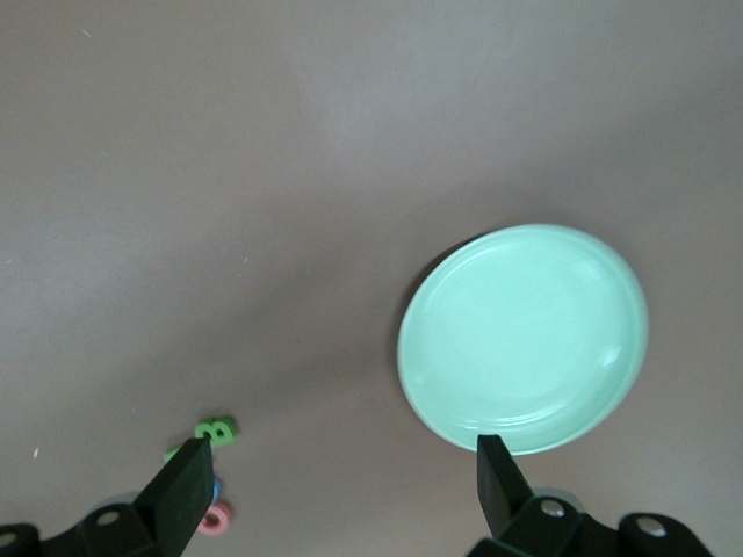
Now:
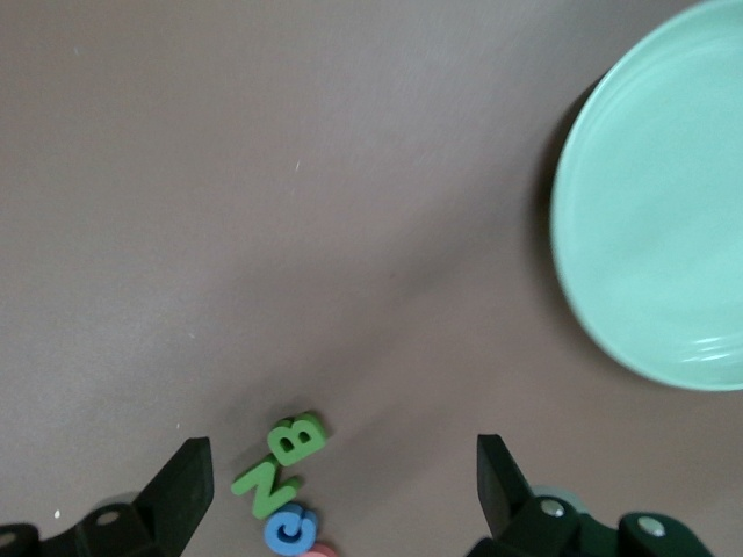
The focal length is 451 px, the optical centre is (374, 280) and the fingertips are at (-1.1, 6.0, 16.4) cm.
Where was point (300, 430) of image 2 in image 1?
[217, 428]
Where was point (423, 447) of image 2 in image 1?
[300, 452]
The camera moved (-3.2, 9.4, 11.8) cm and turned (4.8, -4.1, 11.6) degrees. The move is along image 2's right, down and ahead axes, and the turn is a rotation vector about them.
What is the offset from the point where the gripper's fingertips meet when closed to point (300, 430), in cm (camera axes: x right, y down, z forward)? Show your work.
In image 1: (217, 428)
Lens distortion: small
Without the rotation = (217, 428) rotated by (-4.8, 4.1, -11.6) degrees = (284, 494)
Parallax in y = 494 − 430 = 64 px
Pixels from centre = 494 − 280 = 214 px
Depth = (focal length × move down − pixels from centre × move ahead) / parallax = (451 × 9.4 − 214 × 11.8) / 64 = (4239.4 − 2525.2) / 64 = 1714.2 / 64 = 26.8 cm
Right of the camera = (x − centre x) × depth / focal length = (300 − 374) × 26.8 / 451 = -4.4 cm
Down from the camera = (y − centre y) × depth / focal length = (430 − 280) × 26.8 / 451 = 8.9 cm
From the fingertips = (right, down, depth) − fingertips = (-4.4, 8.9, 26.8) − (-1.1, 6.0, 16.4) = (-3.3, 2.9, 10.4) cm
Between the fingers? no
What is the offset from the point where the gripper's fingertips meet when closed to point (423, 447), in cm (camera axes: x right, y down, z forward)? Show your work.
In image 1: (300, 452)
Lens distortion: small
Without the rotation = (300, 452) rotated by (-4.8, 4.1, -11.6) degrees = (371, 504)
Parallax in y = 504 − 447 = 57 px
Pixels from centre = 504 − 280 = 224 px
Depth = (focal length × move down − pixels from centre × move ahead) / parallax = (451 × 9.4 − 224 × 11.8) / 57 = (4239.4 − 2643.2) / 57 = 1596.2 / 57 = 28.0 cm
Right of the camera = (x − centre x) × depth / focal length = (423 − 374) × 28.0 / 451 = 3.0 cm
Down from the camera = (y − centre y) × depth / focal length = (447 − 280) × 28.0 / 451 = 10.4 cm
From the fingertips = (right, down, depth) − fingertips = (3.0, 10.4, 28.0) − (-1.1, 6.0, 16.4) = (4.1, 4.4, 11.6) cm
Between the fingers? no
